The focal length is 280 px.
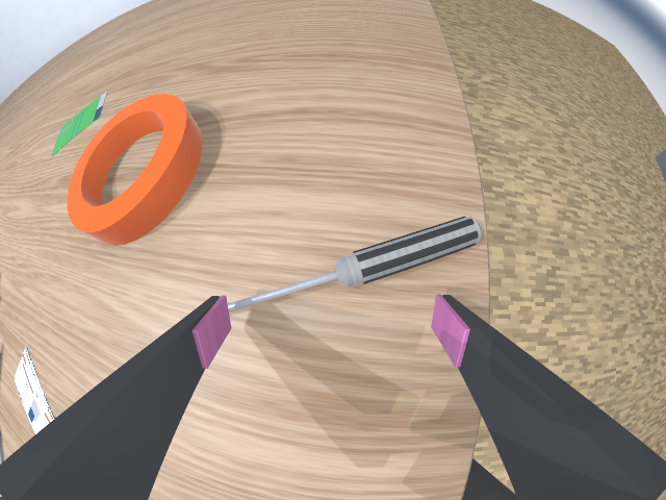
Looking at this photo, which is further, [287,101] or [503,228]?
[503,228]

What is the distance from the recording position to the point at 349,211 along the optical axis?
0.450ft

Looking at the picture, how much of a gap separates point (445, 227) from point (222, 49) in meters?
0.254

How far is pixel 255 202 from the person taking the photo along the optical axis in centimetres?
14.2

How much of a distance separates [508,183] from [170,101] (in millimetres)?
1289

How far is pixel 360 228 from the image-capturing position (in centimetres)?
13.4

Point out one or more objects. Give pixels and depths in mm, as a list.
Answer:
- card (79, 122): 194 mm
- screwdriver (387, 257): 114 mm

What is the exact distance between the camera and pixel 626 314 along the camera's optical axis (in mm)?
800

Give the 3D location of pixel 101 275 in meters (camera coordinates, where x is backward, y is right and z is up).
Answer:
(-0.134, -0.150, -0.017)

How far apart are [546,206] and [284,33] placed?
131.3 cm

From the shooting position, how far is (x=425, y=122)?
0.155m

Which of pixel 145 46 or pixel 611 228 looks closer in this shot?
pixel 145 46

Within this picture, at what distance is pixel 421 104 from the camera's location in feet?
0.524

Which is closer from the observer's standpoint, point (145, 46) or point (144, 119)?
point (144, 119)

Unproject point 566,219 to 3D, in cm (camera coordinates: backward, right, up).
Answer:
(-97.8, 111.4, 14.6)

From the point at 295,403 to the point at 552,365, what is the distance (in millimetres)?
1191

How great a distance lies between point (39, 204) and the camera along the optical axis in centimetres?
16.3

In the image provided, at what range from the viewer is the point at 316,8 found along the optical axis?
21.8 centimetres
